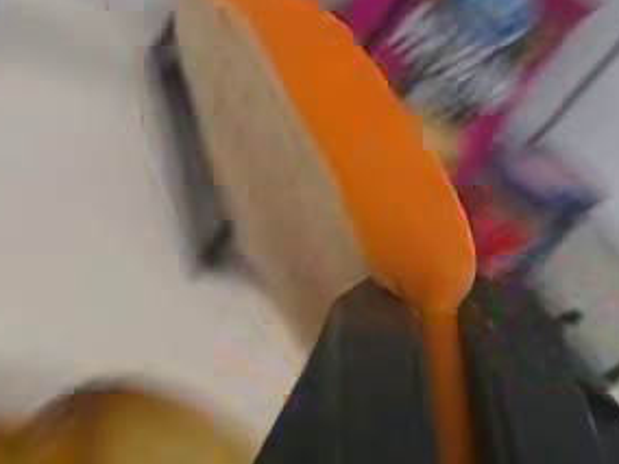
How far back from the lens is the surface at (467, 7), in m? Roughly 0.411 metres from the viewpoint.
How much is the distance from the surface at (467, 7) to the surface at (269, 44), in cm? Approximately 32.6 centimetres.
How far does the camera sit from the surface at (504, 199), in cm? I'd say 50.8 centimetres.
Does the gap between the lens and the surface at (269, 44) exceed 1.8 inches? yes
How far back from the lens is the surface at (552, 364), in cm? Roughly 7.3 centimetres from the viewpoint.
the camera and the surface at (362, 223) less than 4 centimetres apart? no
